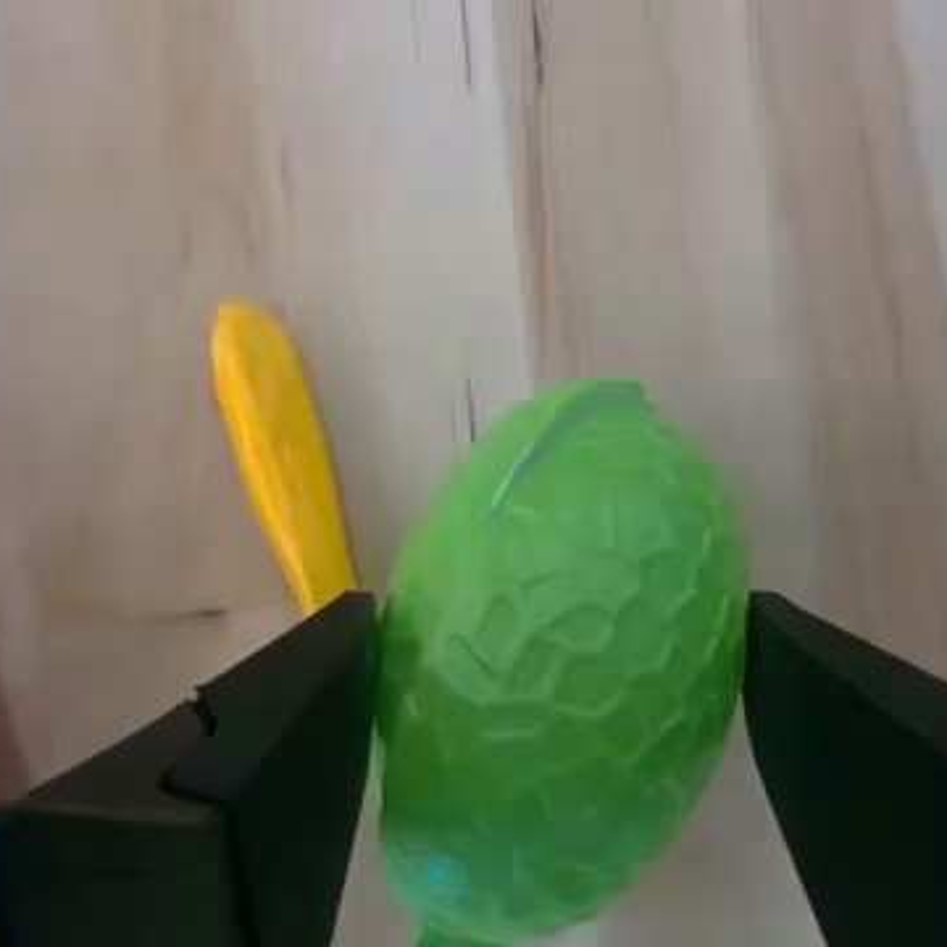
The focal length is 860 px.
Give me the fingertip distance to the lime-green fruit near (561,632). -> ~1.6 cm
